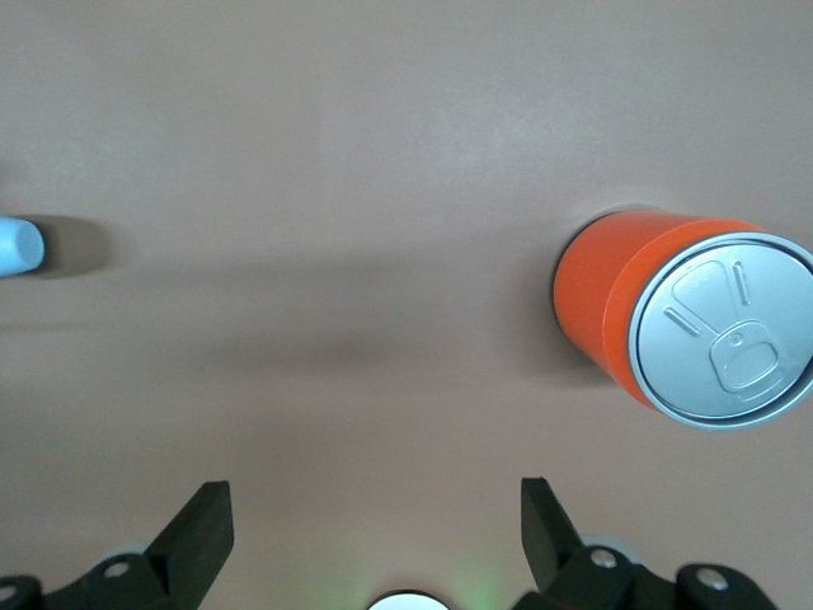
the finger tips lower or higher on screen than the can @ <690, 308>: lower
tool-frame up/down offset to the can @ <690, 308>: 3 cm up
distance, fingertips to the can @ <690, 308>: 33 cm
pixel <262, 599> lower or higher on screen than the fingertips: lower
